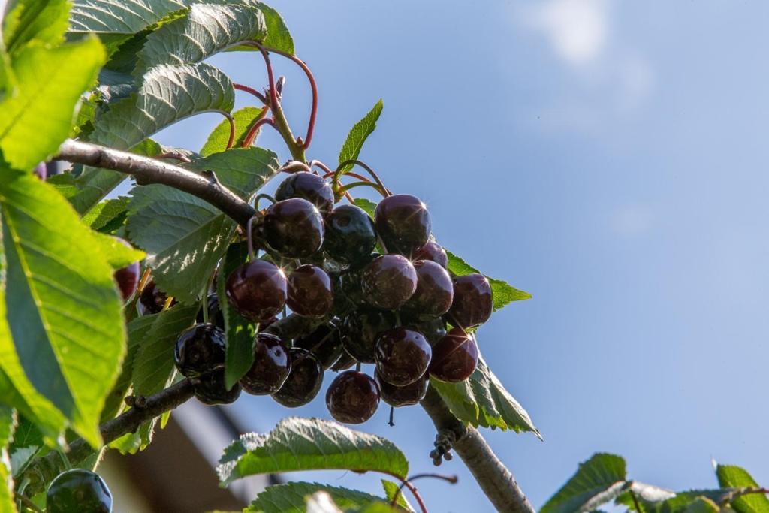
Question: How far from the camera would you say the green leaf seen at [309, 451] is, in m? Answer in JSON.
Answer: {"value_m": 0.555}

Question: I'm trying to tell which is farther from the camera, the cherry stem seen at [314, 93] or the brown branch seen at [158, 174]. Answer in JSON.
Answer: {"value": "cherry stem"}

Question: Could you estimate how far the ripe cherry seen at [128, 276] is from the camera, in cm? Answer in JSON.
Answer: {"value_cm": 55.5}

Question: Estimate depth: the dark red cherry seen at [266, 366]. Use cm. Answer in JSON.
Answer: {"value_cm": 59.1}

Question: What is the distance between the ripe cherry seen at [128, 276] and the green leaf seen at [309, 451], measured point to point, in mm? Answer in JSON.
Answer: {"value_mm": 93}

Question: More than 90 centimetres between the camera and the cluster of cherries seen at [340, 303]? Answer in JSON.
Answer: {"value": false}

